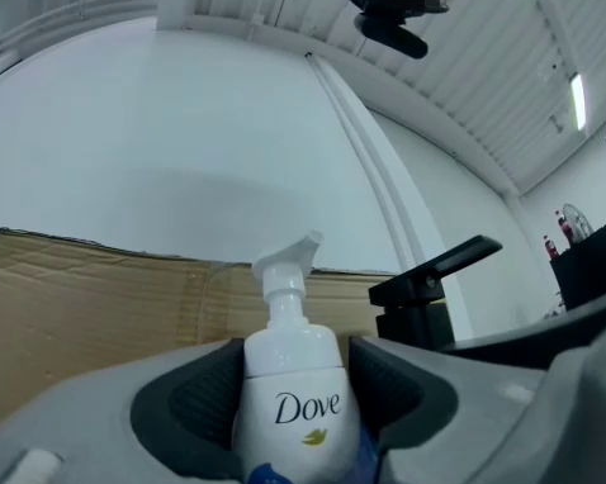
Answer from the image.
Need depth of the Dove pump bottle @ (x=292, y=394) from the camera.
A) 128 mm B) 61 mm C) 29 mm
B
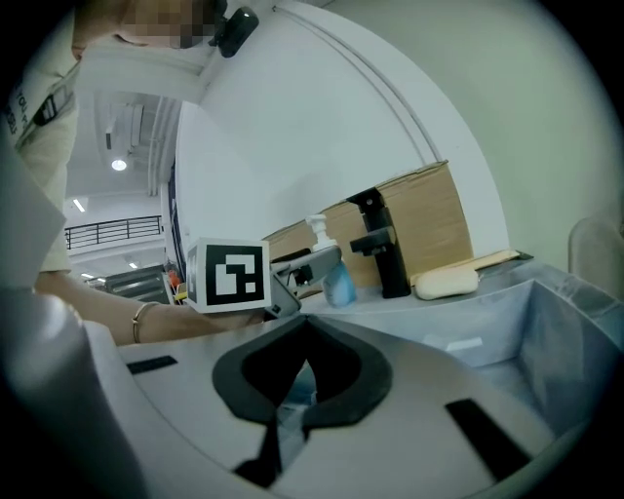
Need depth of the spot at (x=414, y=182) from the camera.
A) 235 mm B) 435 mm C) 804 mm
A
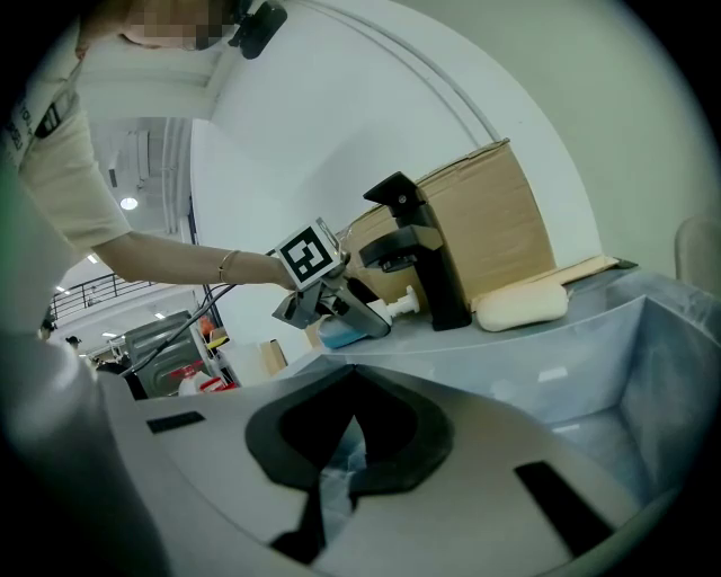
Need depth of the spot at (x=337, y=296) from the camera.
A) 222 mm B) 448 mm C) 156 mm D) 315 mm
A
